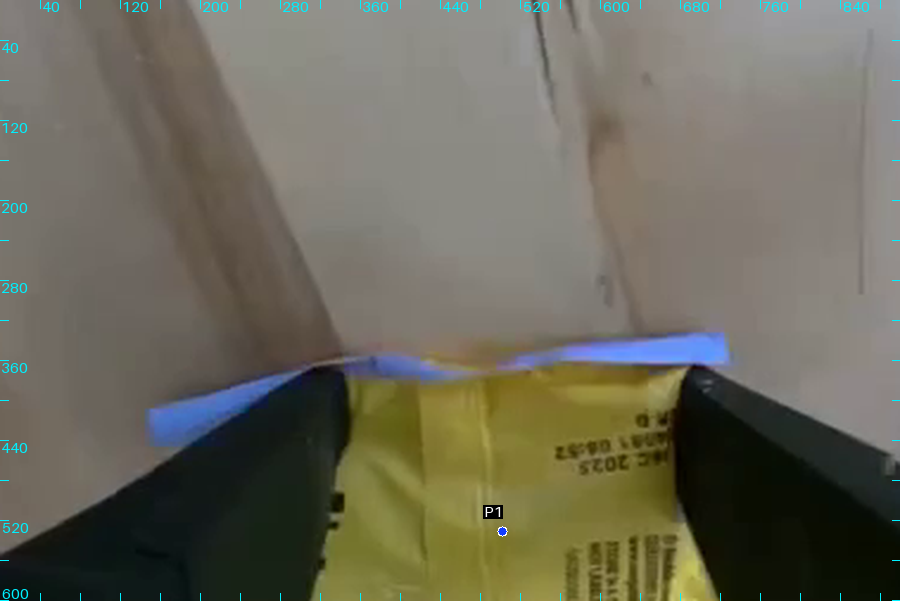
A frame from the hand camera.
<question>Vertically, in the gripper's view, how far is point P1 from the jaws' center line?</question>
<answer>Down by 9 mm.</answer>
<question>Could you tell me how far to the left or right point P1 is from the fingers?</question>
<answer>Left by 2 mm.</answer>
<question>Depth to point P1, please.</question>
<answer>About 97 mm.</answer>
